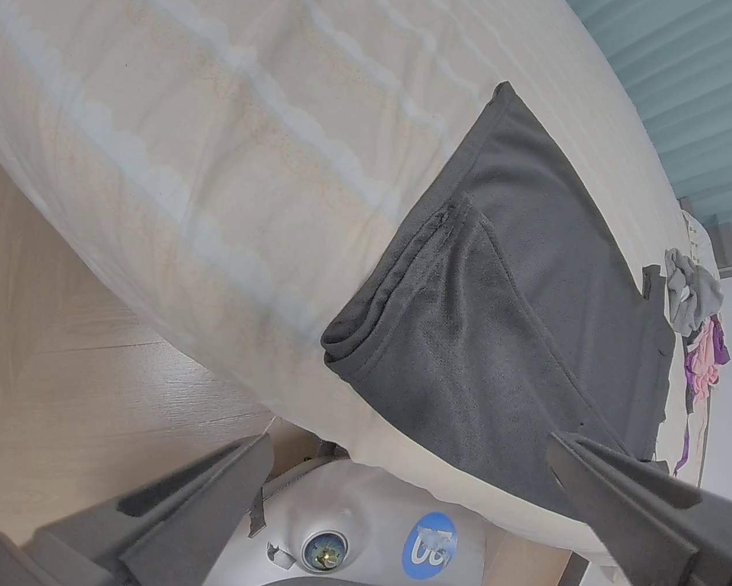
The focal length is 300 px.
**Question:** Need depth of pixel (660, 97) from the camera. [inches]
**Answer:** 33.5

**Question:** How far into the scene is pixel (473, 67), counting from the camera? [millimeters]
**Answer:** 232

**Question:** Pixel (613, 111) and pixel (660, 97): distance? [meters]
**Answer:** 0.982

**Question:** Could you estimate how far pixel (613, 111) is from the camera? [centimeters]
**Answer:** 51.3

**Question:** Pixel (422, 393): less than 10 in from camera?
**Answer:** Yes.

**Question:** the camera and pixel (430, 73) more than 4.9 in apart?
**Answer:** Yes.

